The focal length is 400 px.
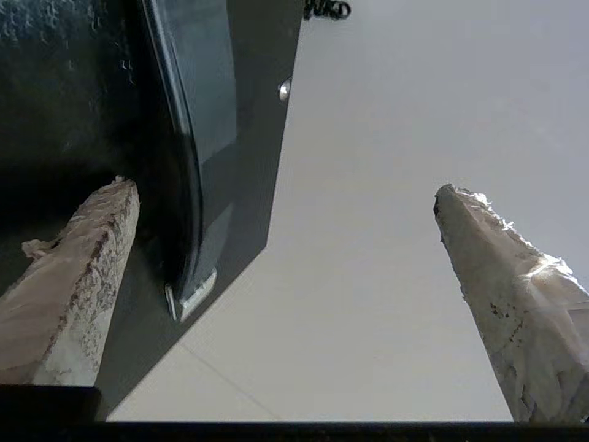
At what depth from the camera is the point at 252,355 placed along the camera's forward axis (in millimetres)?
454

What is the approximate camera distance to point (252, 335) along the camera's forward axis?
1.490 feet

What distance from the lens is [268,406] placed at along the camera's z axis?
0.460 meters

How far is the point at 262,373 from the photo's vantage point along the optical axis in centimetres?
45.4

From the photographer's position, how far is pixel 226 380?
457 mm

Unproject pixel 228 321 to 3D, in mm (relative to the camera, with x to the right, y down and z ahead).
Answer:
(-78, 117, 455)

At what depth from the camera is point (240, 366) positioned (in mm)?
454

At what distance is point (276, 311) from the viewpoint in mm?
461

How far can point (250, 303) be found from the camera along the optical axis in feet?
1.503

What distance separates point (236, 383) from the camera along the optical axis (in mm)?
456
